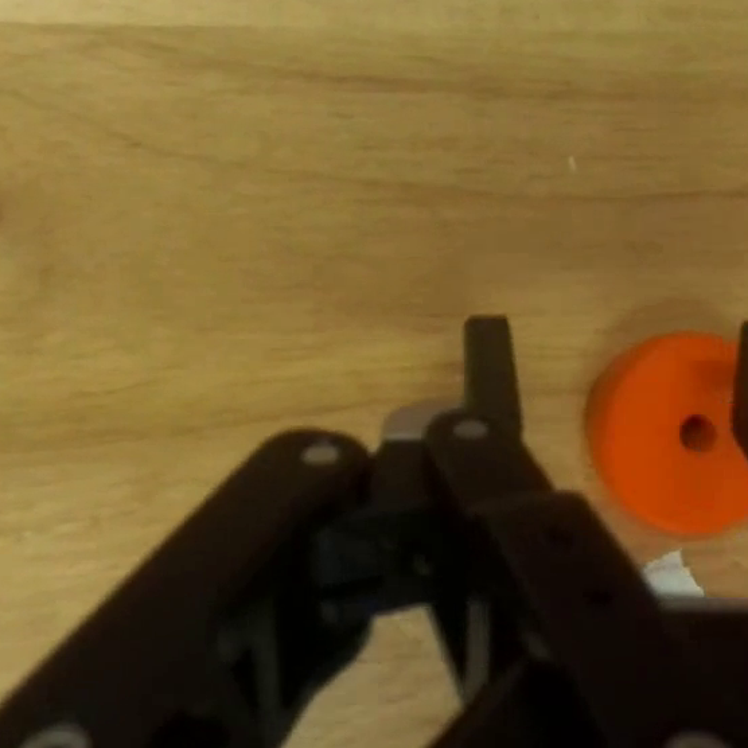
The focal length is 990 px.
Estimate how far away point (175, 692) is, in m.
0.083
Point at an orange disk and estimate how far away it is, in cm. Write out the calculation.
Position in the image: (665, 452)
Edges: (650, 338), (690, 539)
Size in pixels = √((690 - 650)² + (539 - 338)²) = 205 px
Actual size ≈ 3.7 cm
Depth = focal length · actual size / size in pixels = 990 · 3.7 / 205 = 17.9 cm
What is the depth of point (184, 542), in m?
0.102
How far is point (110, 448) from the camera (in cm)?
17.1
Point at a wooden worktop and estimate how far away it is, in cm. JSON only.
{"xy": [254, 223], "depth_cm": 17.6}
